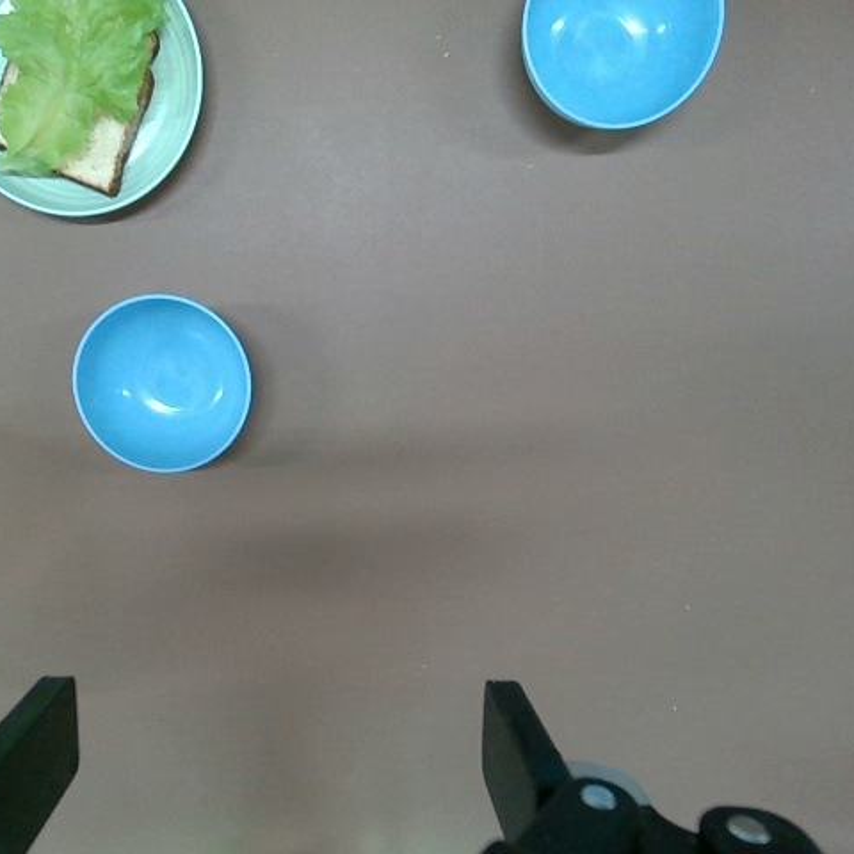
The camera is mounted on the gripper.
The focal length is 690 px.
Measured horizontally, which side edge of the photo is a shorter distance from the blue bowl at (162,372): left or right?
left
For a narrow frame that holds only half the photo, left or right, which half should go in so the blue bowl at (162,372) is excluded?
right
